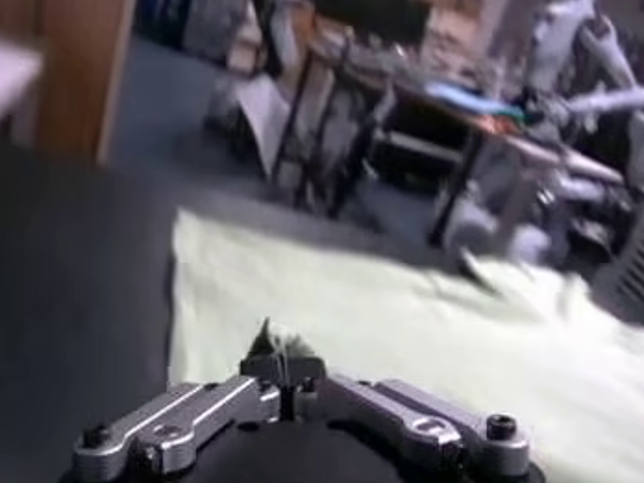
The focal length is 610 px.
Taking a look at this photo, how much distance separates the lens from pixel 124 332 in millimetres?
390

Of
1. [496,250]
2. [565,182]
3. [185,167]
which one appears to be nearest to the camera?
[496,250]

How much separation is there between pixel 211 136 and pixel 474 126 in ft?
7.239

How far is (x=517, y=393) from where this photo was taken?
490mm

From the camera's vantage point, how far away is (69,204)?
51.8 centimetres

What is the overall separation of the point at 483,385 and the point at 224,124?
353.9 centimetres

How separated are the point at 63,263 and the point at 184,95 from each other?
426.7 centimetres

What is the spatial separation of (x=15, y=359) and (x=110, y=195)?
0.841 feet

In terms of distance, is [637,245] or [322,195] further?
[322,195]

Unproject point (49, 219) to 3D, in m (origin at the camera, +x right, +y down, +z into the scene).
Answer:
(-0.227, -0.018, 0.484)

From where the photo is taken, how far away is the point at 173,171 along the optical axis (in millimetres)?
2964

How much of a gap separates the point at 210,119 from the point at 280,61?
0.588 meters

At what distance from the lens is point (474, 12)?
6.997 metres

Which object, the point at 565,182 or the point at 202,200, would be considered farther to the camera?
the point at 565,182

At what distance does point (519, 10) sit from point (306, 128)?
17.694ft

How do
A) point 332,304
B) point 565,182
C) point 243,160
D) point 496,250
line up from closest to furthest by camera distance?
point 332,304 → point 496,250 → point 565,182 → point 243,160

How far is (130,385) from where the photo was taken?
0.349 meters

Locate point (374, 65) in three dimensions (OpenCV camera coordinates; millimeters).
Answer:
(232, -795, 2762)

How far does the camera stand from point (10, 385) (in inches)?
12.35

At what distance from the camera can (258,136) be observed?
10.702 ft

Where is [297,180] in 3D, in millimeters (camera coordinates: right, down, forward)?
(-148, -343, 3399)

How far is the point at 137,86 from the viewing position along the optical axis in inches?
167.44

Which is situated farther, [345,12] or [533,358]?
[345,12]
